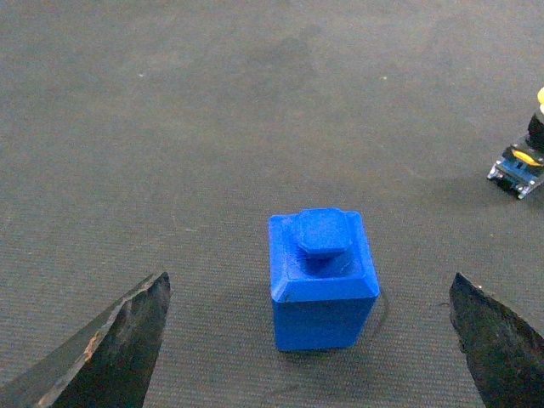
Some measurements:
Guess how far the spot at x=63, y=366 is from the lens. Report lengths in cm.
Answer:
around 6 cm
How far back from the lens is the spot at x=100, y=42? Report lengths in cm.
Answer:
around 46 cm
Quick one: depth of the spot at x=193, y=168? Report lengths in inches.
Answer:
around 11 in
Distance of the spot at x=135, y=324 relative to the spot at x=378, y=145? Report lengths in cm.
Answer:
around 27 cm
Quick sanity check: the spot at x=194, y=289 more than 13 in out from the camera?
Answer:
no
